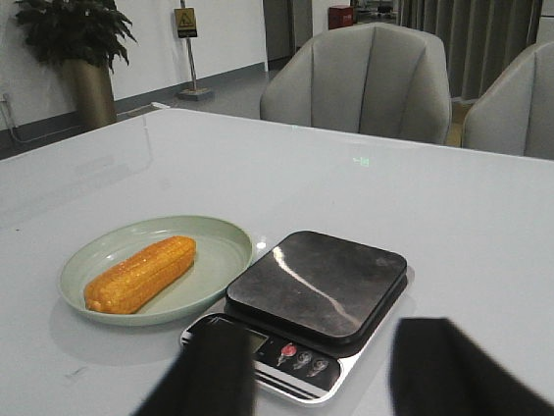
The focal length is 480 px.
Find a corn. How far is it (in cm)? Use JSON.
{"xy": [123, 288], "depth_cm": 45.0}
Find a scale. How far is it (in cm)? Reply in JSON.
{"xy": [312, 301], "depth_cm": 42.4}
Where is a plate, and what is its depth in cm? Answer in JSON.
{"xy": [223, 245], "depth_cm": 57.2}
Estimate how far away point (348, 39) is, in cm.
126.0
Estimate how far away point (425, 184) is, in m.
0.747
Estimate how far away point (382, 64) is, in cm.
123.1
